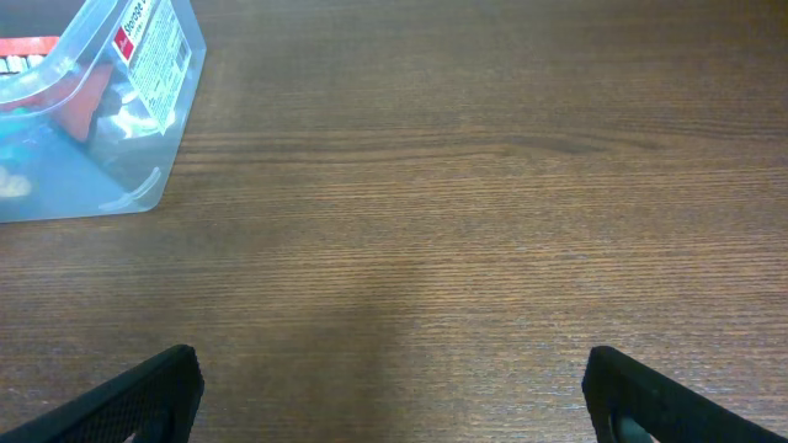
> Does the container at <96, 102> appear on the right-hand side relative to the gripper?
No
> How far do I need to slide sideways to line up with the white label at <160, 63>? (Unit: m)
Left by 0.141 m
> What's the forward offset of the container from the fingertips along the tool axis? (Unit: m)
0.123 m
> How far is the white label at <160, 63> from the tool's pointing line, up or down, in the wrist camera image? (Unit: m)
Up by 0.058 m
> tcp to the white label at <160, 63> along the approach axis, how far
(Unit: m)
0.185 m
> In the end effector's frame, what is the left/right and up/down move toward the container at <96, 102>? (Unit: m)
Left by 0.142 m; up by 0.044 m
